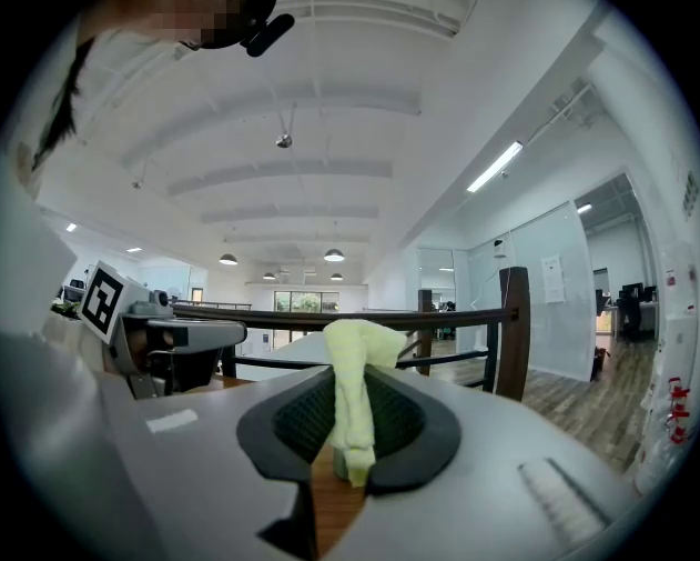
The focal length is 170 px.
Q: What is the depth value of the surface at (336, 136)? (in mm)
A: I'd say 2442 millimeters.
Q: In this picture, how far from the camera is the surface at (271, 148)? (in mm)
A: It's about 2630 millimeters away.
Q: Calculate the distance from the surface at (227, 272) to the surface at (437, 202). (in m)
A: They're about 7.605 meters apart.
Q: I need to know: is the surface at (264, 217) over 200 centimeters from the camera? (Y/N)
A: Y
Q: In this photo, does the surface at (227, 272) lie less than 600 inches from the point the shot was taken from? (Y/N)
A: Y
